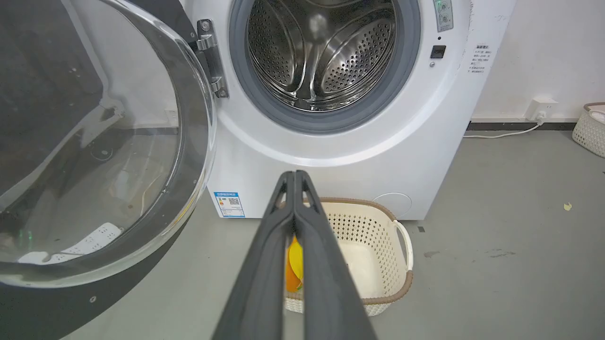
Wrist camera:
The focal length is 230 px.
Say whether point (347, 180) sits closer to the lens than point (250, 66) does. Write 1 for yes and 0 for no.
0
Which one's further back, point (384, 213) or point (479, 64)?
point (384, 213)
Distance from camera: which is greater, point (237, 13) or point (434, 170)?
point (434, 170)
how far between point (347, 180) and point (237, 13)
A rough figure will do.
41 centimetres
Let me know the depth of point (261, 129). A rough figure will do.
52 centimetres
